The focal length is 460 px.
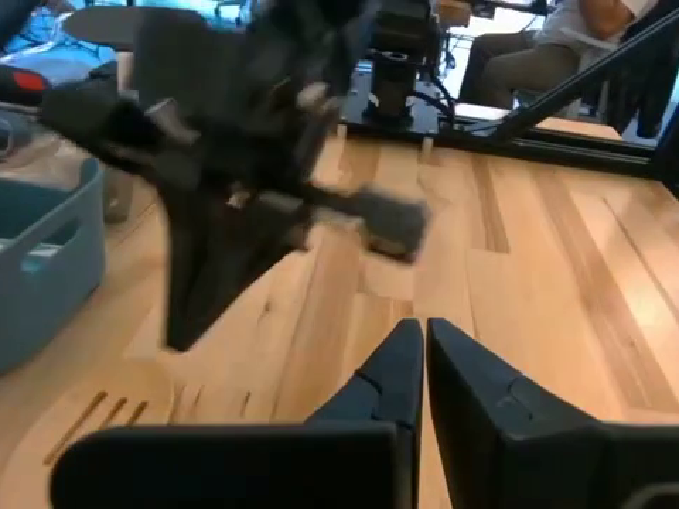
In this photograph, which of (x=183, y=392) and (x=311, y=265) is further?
(x=311, y=265)

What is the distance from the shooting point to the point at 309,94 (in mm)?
189

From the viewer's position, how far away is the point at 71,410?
10.03 inches

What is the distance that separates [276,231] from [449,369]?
5.66 inches

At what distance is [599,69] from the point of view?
1.599 ft

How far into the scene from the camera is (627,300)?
1.168 ft

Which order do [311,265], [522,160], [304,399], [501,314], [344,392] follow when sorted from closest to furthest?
1. [344,392]
2. [304,399]
3. [501,314]
4. [311,265]
5. [522,160]

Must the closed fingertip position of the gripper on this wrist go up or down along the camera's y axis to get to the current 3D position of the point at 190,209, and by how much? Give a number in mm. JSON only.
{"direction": "up", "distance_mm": 39}

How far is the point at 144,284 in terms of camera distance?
33.7cm

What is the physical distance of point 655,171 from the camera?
1.792 feet

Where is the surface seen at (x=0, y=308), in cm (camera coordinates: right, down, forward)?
(-16.7, 2.7, 24.3)

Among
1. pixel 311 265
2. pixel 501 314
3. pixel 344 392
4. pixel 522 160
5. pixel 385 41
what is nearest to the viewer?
pixel 344 392

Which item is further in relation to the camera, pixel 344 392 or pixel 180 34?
pixel 180 34

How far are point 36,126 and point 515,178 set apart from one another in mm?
456

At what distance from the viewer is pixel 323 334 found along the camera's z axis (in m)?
0.309

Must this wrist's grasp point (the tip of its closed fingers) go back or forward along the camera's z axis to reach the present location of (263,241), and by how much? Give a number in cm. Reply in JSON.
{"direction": "forward", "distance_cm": 10.9}

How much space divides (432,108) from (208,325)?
48.4cm

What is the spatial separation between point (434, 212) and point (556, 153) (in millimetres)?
231

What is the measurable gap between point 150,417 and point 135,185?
0.813ft

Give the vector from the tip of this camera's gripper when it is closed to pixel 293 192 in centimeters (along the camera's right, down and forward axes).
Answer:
(-4.1, -4.8, 10.3)

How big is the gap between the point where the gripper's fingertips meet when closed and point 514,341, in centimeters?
23.2

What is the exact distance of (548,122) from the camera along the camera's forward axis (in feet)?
2.111

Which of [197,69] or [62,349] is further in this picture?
[62,349]

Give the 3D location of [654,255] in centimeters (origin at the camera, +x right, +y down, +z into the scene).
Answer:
(30.5, 0.1, 41.3)

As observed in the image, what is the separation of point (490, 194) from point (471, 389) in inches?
17.69

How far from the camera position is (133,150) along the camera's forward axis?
0.735 ft

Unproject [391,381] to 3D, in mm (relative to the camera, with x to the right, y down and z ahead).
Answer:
(8, 20, 71)
